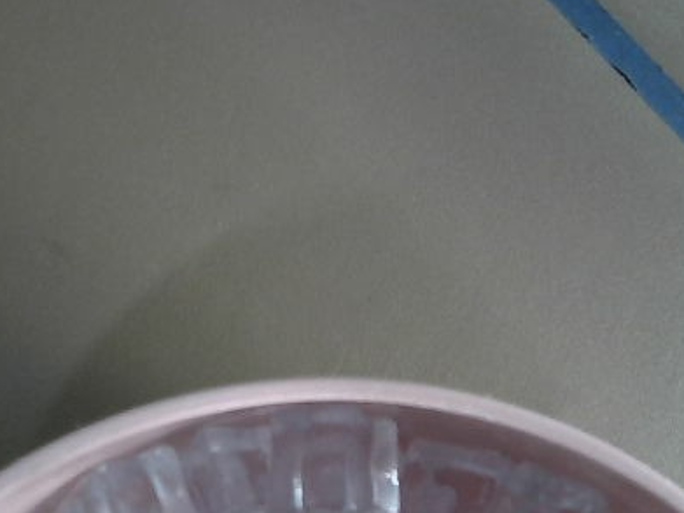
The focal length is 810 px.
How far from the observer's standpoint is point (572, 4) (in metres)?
0.24

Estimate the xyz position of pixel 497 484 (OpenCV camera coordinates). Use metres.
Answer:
(0.033, 0.048, 0.170)

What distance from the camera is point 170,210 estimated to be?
0.23m

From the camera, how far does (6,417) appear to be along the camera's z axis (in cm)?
22.1

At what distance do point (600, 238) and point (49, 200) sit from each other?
158mm

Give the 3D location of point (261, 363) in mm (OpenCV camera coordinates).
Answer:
(-23, 30, 228)

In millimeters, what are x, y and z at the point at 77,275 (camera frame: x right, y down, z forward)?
(-74, 5, 225)

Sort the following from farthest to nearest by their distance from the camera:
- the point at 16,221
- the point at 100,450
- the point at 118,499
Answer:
the point at 16,221
the point at 118,499
the point at 100,450

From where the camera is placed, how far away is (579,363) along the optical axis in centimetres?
23.5

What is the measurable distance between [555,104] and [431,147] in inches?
1.51

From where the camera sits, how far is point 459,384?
23.2cm

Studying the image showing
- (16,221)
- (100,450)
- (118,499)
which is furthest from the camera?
(16,221)

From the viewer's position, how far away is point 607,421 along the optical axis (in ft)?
0.77

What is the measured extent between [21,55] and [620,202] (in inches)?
6.90

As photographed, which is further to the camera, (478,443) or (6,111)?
(6,111)

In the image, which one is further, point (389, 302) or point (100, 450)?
point (389, 302)

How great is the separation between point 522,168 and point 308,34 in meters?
0.07

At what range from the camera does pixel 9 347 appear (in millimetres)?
222

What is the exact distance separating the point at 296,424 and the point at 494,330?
8.6 centimetres

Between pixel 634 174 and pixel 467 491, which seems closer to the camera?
pixel 467 491

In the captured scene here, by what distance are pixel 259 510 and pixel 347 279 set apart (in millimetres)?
82

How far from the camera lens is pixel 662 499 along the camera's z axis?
13.5 centimetres

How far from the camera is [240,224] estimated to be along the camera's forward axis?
9.02 inches
